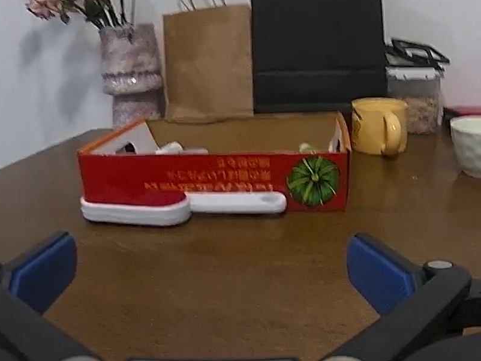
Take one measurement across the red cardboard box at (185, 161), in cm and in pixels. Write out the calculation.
Physical size ~ 32.4 cm
Edge pixels: (78, 161), (348, 161)
Size in the image = 348 - 78 = 270 px
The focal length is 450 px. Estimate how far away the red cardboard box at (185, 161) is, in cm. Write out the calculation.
Distance = focal length * physical size / size in the image = 450 * 32.4 / 270 = 54.0 cm
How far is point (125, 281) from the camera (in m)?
0.377
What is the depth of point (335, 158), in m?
0.475
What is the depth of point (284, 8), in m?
0.818
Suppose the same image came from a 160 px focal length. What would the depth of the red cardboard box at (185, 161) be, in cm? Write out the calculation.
Distance = focal length * physical size / size in the image = 160 * 32.4 / 270 = 19.2 cm
